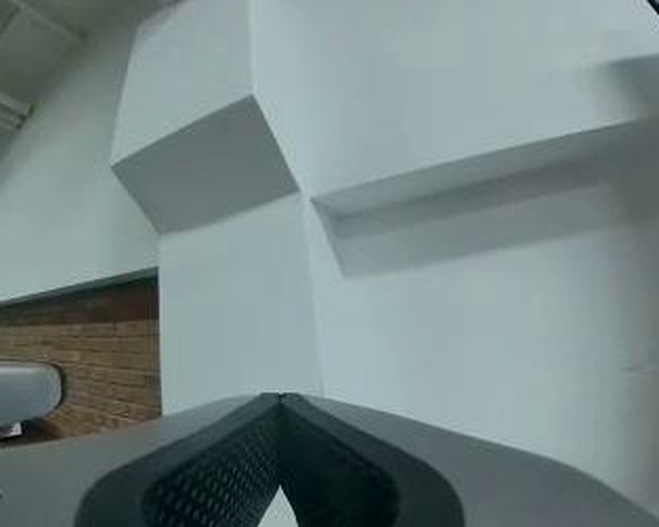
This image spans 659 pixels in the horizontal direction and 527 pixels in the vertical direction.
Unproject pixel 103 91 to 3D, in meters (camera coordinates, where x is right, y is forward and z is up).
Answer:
(-1.048, 1.137, 0.803)

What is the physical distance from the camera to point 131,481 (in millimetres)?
51

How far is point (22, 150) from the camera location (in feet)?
4.888

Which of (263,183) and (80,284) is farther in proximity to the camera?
(80,284)

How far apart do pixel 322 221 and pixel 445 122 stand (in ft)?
1.060

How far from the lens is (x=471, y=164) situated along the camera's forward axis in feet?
1.862

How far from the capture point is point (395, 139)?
586 millimetres

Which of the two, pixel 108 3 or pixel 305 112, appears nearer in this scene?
pixel 305 112

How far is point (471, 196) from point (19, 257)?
2.007 m

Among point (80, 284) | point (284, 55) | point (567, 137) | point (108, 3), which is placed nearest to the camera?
point (567, 137)

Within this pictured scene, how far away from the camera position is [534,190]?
63.0 cm

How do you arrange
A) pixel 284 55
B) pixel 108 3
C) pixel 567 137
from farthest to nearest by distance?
pixel 108 3 > pixel 284 55 > pixel 567 137

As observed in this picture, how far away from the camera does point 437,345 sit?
2.173ft

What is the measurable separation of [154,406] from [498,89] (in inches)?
50.33

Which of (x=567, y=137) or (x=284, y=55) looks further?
(x=284, y=55)

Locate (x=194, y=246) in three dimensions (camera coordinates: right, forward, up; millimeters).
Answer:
(-313, 691, 36)

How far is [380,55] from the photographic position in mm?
627

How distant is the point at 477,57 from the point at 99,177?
4.185 ft

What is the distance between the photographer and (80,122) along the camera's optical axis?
1.166 metres

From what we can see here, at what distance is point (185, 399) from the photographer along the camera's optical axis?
2.097ft

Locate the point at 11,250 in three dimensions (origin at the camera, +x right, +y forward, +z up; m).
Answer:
(-1.781, 1.280, 0.035)

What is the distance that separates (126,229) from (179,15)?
667 millimetres

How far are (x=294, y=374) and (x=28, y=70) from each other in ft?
9.324
